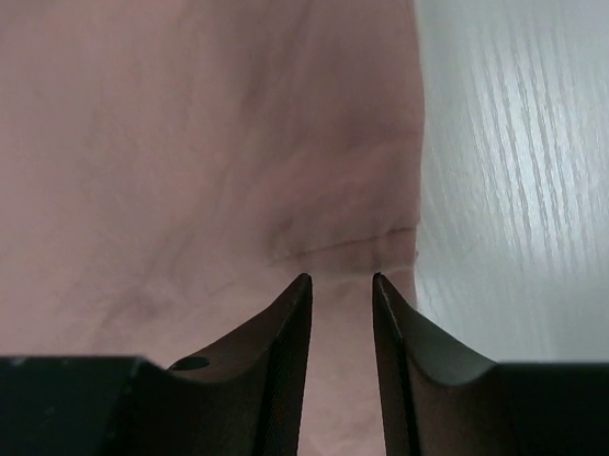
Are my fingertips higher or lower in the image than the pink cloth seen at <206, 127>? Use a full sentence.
The fingertips are lower in the image.

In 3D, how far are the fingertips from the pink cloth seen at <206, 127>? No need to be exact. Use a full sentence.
The gap between the jaw tips and the pink cloth seen at <206, 127> is about 83 millimeters.

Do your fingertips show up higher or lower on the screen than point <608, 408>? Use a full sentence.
The fingertips are higher in the picture.

